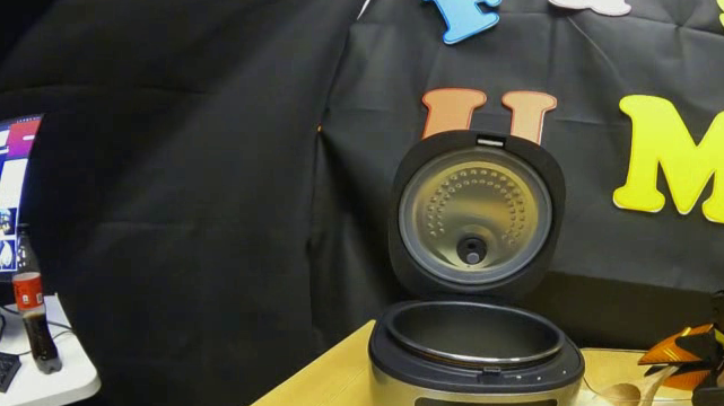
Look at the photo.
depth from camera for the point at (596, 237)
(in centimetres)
I'd estimate 56.9 cm.
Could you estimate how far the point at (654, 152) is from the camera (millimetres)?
516 mm, roughly.
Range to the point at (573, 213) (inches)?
The depth is 23.7 in.
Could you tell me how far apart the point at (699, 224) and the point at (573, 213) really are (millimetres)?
roughly 264 mm
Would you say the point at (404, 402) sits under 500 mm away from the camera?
yes
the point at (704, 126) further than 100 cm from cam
no
